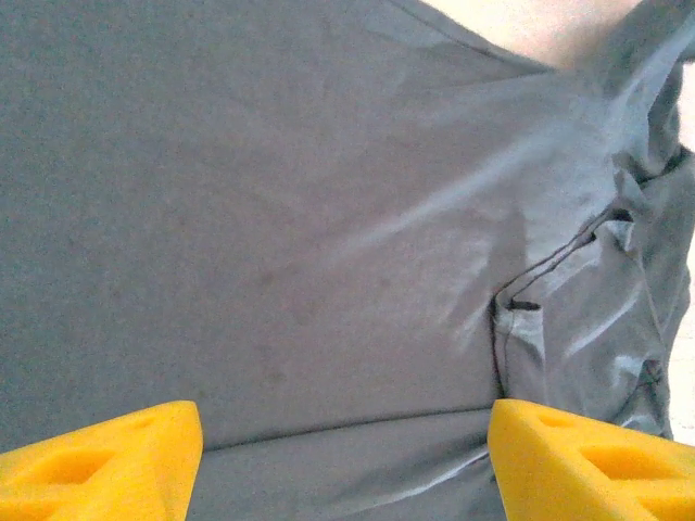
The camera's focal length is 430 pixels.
<question>how far is the wrinkled slate-grey cotton t-shirt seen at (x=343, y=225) away from the gripper tips</question>
<answer>Roughly 16.9 centimeters.</answer>
